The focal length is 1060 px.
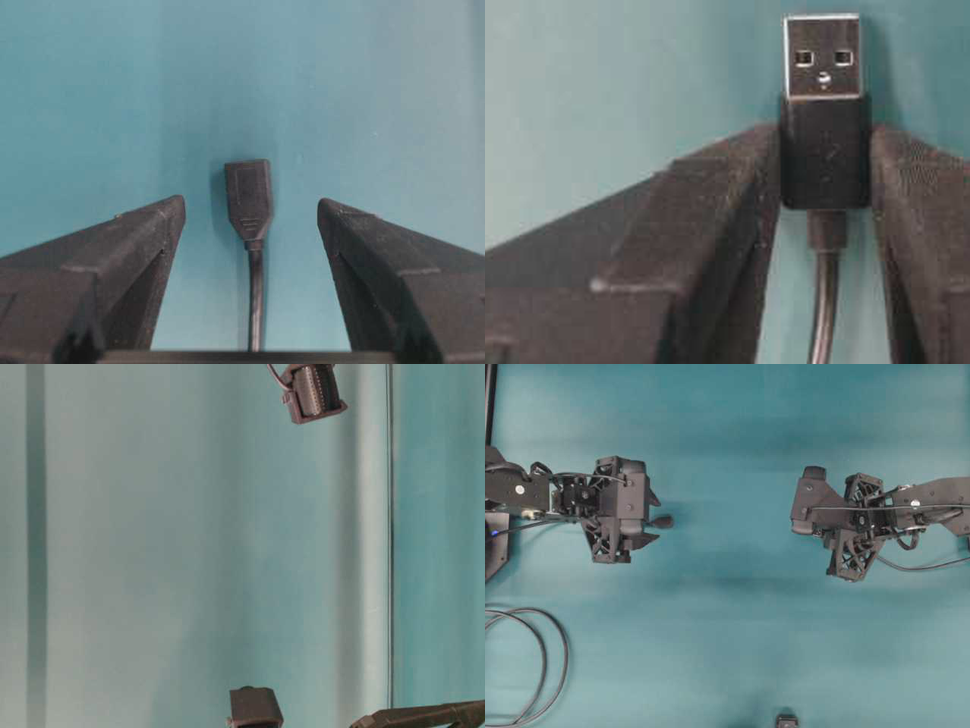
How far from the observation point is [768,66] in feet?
0.528

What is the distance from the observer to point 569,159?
0.562ft

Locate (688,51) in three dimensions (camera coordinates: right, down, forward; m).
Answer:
(-0.006, -0.020, 0.163)

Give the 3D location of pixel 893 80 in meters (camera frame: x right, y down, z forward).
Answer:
(0.025, -0.015, 0.158)

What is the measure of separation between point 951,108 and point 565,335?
94 mm

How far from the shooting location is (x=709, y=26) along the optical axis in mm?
161

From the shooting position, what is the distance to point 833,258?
0.174 m

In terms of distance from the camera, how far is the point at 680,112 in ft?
0.543

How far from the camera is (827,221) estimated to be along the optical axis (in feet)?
0.555

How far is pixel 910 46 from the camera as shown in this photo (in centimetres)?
15.6

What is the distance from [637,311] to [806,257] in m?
0.100

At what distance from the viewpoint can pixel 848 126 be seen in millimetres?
163

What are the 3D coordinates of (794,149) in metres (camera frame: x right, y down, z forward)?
(0.010, -0.005, 0.164)

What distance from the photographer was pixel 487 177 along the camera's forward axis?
0.175 meters

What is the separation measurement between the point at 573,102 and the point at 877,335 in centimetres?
6.2

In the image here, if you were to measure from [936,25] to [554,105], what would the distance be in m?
0.061

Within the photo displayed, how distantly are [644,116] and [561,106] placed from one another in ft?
0.044

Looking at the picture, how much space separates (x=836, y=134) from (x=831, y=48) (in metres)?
0.013
